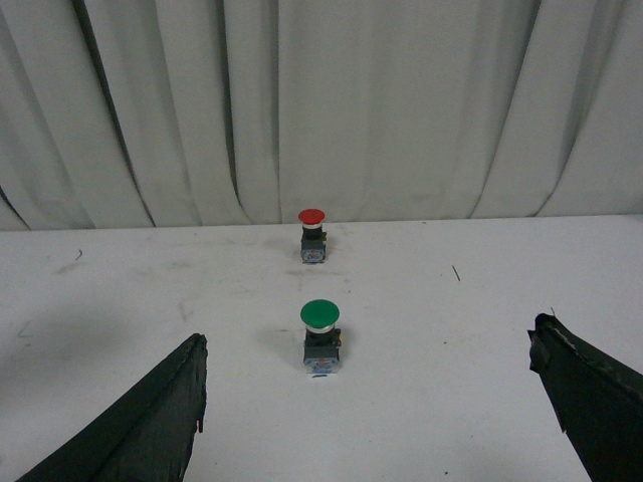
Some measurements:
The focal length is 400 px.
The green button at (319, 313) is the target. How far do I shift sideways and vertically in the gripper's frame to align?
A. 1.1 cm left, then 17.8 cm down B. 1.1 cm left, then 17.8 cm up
A.
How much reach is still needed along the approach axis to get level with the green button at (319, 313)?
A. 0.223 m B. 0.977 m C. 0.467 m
A.
